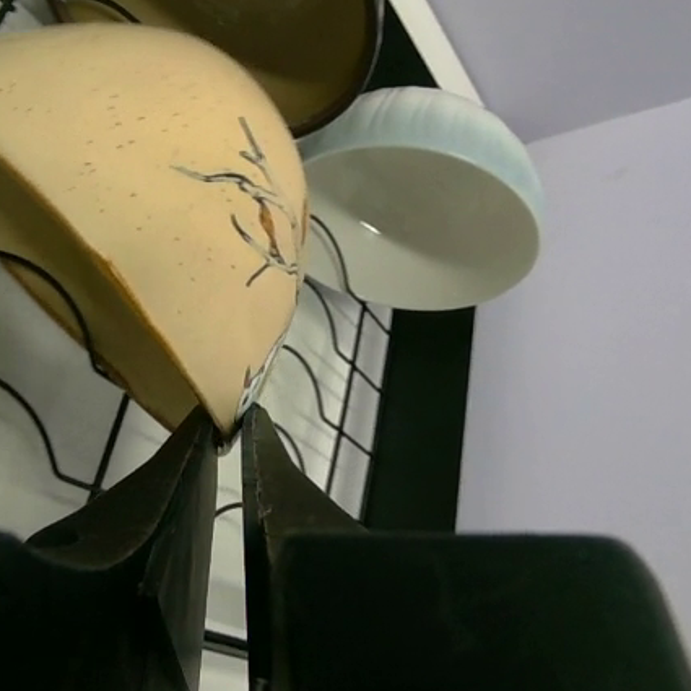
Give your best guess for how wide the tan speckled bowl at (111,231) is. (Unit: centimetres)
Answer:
approximately 8.1 centimetres
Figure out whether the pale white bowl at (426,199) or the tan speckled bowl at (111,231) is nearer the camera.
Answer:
the tan speckled bowl
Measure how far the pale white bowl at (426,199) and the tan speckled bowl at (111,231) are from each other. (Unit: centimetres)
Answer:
approximately 19.4 centimetres
